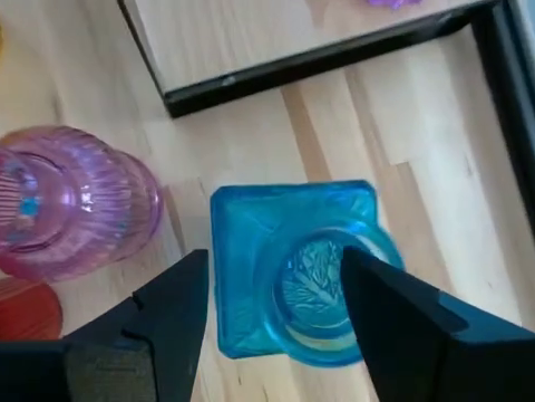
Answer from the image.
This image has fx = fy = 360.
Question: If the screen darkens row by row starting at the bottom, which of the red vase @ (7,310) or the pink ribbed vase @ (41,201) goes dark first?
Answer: The red vase

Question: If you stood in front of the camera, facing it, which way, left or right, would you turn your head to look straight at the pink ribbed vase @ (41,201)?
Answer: Right

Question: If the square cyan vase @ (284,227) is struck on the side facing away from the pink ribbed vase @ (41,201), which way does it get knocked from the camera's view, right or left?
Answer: Left

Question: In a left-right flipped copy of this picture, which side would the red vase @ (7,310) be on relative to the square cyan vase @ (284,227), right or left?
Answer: Right

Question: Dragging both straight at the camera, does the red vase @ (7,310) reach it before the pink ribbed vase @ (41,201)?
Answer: No

